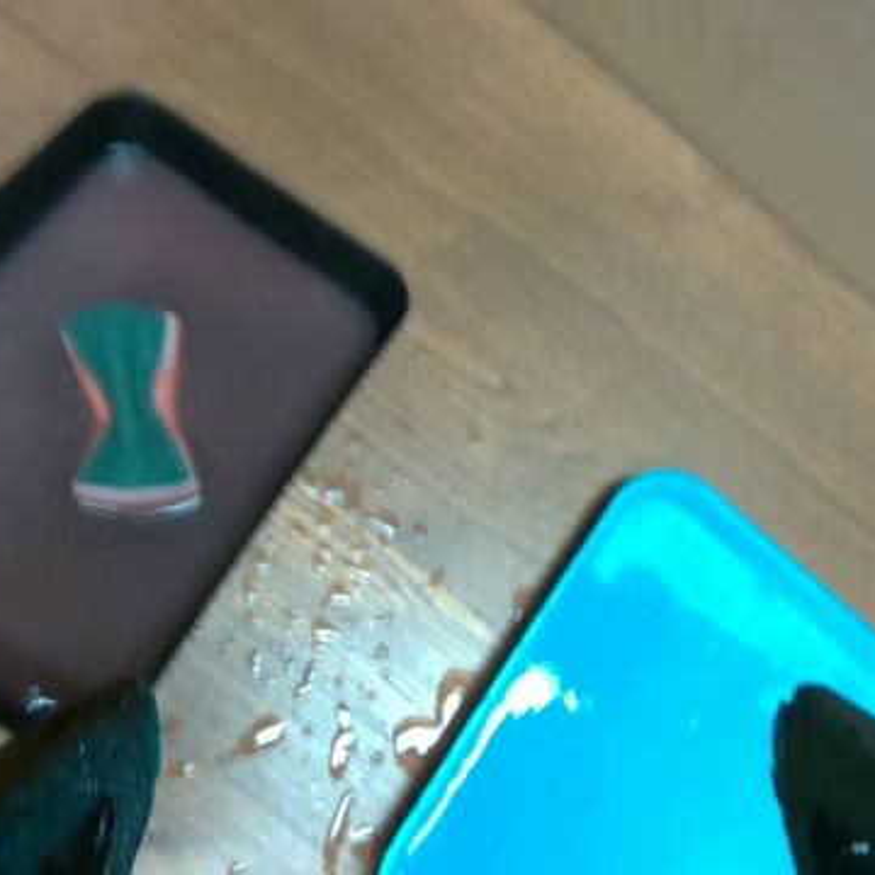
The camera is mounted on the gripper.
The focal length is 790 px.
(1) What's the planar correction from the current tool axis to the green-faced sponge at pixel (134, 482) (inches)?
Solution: left by 5.8 inches, then down by 3.9 inches
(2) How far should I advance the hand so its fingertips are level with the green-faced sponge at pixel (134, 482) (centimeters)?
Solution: roughly 23.5 centimeters
